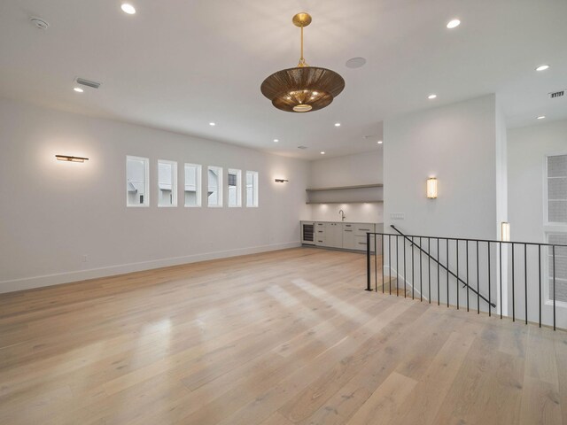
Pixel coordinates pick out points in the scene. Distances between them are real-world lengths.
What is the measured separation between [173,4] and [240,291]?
12.6 ft

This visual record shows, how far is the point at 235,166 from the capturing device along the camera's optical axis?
315 inches

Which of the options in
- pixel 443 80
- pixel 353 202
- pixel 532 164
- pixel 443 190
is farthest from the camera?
pixel 353 202

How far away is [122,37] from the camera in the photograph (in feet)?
9.76

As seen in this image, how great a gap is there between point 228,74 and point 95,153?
3617 millimetres

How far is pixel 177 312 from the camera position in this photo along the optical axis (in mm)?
3572

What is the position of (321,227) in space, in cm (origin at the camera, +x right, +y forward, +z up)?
(134, 948, -52)

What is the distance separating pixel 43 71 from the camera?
367 centimetres

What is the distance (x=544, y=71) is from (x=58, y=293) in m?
8.21

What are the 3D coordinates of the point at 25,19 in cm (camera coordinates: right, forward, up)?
(-258, 266, 193)

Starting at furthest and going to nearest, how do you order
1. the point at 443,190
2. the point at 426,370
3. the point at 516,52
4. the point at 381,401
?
the point at 443,190
the point at 516,52
the point at 426,370
the point at 381,401

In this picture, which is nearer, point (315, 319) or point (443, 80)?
point (315, 319)

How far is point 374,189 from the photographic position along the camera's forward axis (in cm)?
896

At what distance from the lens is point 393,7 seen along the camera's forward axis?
254cm

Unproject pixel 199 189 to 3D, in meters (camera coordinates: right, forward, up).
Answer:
(-2.27, 7.23, 0.64)

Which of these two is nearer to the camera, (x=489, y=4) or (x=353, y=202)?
(x=489, y=4)

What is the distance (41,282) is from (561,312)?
34.0 feet

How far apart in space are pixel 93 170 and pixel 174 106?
2.24m

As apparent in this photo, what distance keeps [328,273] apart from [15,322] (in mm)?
4935

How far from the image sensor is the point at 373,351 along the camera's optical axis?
255 centimetres

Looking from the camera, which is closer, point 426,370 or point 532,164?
point 426,370

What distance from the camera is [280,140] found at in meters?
7.31

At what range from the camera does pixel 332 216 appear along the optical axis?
991 cm
